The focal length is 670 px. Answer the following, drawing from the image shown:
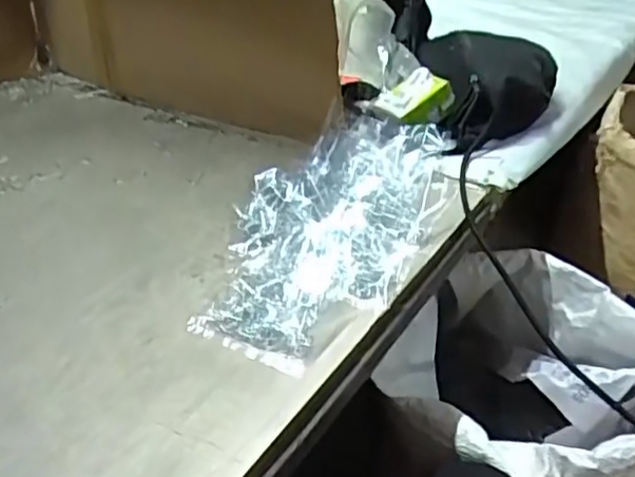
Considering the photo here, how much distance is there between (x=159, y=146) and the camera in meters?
0.77

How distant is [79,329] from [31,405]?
73 millimetres

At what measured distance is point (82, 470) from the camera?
386 millimetres

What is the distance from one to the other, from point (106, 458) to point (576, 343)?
19.11 inches

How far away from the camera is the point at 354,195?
0.61m

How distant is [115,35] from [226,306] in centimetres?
49.8

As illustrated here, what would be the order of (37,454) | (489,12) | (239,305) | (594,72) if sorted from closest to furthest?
(37,454), (239,305), (594,72), (489,12)

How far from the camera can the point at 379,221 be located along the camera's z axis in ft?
1.89

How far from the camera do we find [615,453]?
51.0cm

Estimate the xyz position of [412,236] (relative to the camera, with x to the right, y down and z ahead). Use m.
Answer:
(0.082, -0.001, 0.573)

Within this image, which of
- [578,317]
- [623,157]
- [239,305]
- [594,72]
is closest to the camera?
[239,305]

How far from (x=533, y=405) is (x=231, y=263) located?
1.267ft

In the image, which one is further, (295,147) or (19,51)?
(19,51)

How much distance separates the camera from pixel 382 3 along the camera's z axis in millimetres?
799

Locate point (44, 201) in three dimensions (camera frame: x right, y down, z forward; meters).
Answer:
(-0.264, -0.036, 0.646)

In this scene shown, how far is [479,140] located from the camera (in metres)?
0.72

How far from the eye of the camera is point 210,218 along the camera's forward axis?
2.019 feet

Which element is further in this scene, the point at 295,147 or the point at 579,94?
the point at 579,94

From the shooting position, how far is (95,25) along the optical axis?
87.3 cm

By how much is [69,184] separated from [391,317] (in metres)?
0.37

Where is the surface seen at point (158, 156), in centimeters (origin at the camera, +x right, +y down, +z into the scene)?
(-17.7, -9.1, 74.4)

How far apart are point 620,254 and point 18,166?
73.4cm

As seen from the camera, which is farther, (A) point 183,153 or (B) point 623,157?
(B) point 623,157
